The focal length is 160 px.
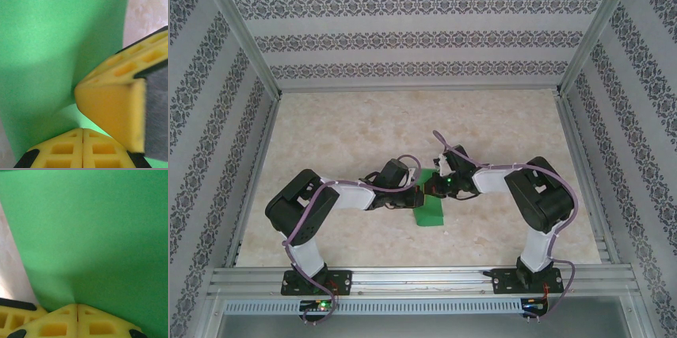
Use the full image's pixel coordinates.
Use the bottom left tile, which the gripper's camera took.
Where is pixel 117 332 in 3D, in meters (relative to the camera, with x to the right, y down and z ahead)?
(0.013, 0.031, 0.063)

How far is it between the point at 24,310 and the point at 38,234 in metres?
0.052

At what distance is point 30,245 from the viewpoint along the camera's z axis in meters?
0.113

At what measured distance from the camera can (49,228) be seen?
94 mm

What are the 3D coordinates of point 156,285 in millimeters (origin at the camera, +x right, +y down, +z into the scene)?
(30, 13, 68)

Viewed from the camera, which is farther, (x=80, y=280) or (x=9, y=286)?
(x=9, y=286)

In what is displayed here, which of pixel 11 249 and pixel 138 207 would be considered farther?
pixel 11 249

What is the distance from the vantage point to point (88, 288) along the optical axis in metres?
0.088

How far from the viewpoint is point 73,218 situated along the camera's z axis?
8.1cm

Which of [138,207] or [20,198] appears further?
[20,198]

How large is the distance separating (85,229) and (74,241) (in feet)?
0.033

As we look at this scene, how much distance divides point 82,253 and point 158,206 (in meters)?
0.041

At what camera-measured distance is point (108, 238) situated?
7.2 centimetres

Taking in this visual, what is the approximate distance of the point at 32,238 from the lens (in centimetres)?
10.9

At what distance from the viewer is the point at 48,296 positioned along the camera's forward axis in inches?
4.45

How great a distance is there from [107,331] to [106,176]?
67mm

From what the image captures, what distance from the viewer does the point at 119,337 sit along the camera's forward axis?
6.0 centimetres

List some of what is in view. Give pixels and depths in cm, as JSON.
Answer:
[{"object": "sheet", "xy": [116, 233], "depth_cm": 6.9}]
